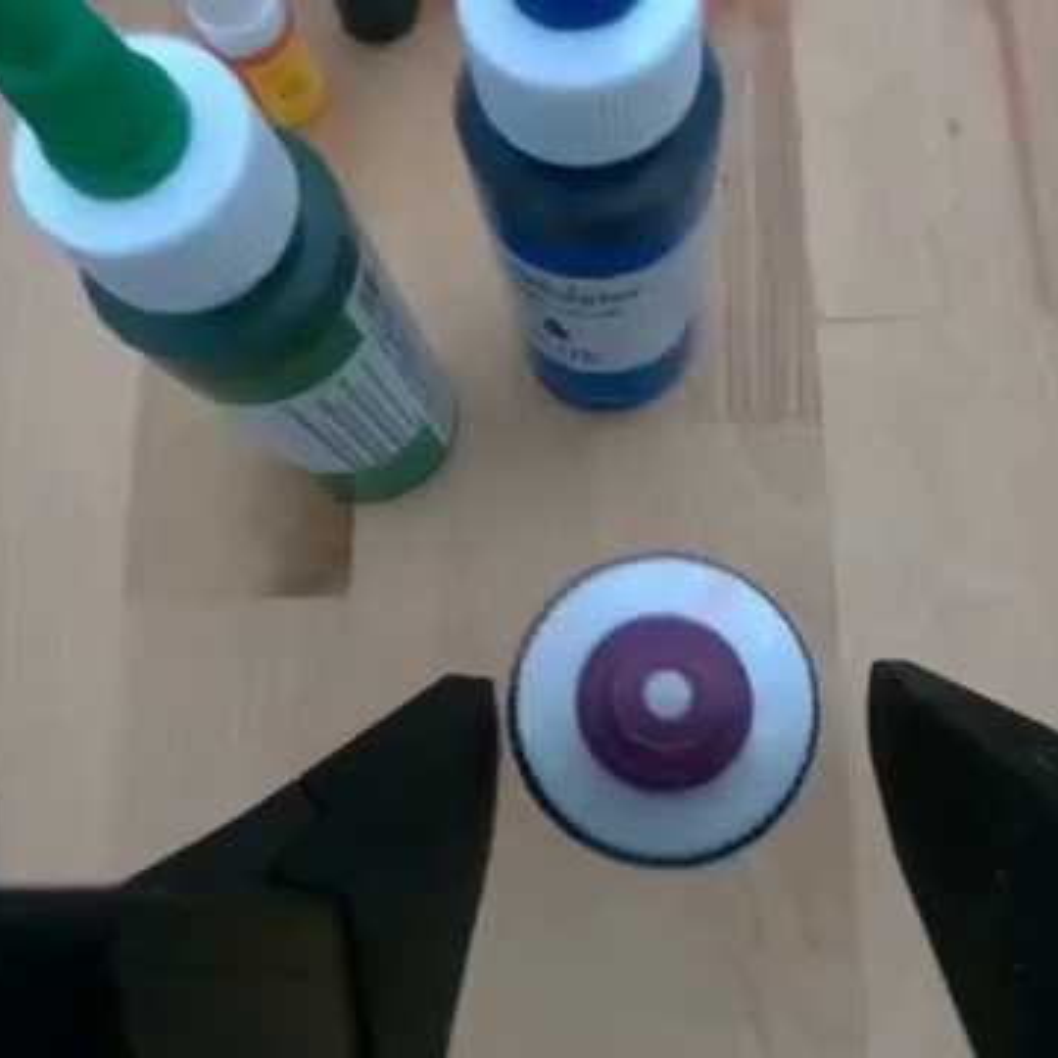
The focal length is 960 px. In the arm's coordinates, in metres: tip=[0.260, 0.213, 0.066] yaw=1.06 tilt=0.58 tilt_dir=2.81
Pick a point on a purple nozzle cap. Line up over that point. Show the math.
Purple nozzle cap: pixel (665, 695)
Where the gripper would land: (686, 696)
Gap right in the image ~ -0.001 m
Gap up in the image ~ -0.002 m
Image right, in the arm's axes = (cos(yaw), sin(yaw)) = (cos(1.06), sin(1.06)) = (0.489, 0.872)
Image up, in the arm's axes = (-sin(yaw), cos(yaw)) = (-0.872, 0.489)
Move = gap right * image right + gap up * image up = -0.001 * (0.489, 0.872) + (-0.002) * (-0.872, 0.489) = (0.001, -0.002) m
New position = tip + move = (0.260, 0.213) + (0.001, -0.002) = (0.261, 0.211) m
Length of the move = sqrt(0.001**2 + (-0.002)**2) = 0.002 m
Lined up before moving (within 0.02 m)? 0.002 < 0.02, so yes
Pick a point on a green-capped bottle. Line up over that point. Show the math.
Green-capped bottle: pixel (174, 192)
Where the gripper would land: (686, 696)
Gap right in the image ~ -0.051 m
Gap up in the image ~ 0.050 m
Image right, in the arm's axes = (cos(yaw), sin(yaw)) = (cos(1.06), sin(1.06)) = (0.489, 0.872)
Image up, in the arm's axes = (-sin(yaw), cos(yaw)) = (-0.872, 0.489)
Move = gap right * image right + gap up * image up = -0.051 * (0.489, 0.872) + 0.050 * (-0.872, 0.489) = (-0.069, -0.020) m
New position = tip + move = (0.260, 0.213) + (-0.069, -0.020) = (0.191, 0.193) m
Length of the move = sqrt((-0.069)**2 + (-0.020)**2) = 0.072 m
Lined up before moving (within 0.02 m)? 0.072 >= 0.02, so no
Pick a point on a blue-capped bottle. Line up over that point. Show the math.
Blue-capped bottle: pixel (586, 98)
Where the gripper would land: (686, 696)
Gap right in the image ~ -0.009 m
Gap up in the image ~ 0.064 m
Image right, in the arm's axes = (cos(yaw), sin(yaw)) = (cos(1.06), sin(1.06)) = (0.489, 0.872)
Image up, in the arm's axes = (-sin(yaw), cos(yaw)) = (-0.872, 0.489)
Move = gap right * image right + gap up * image up = -0.009 * (0.489, 0.872) + 0.064 * (-0.872, 0.489) = (-0.060, 0.023) m
New position = tip + move = (0.260, 0.213) + (-0.060, 0.023) = (0.200, 0.236) m
Length of the move = sqrt((-0.060)**2 + 0.023**2) = 0.064 m
Lined up before moving (within 0.02 m)? 0.064 >= 0.02, so no
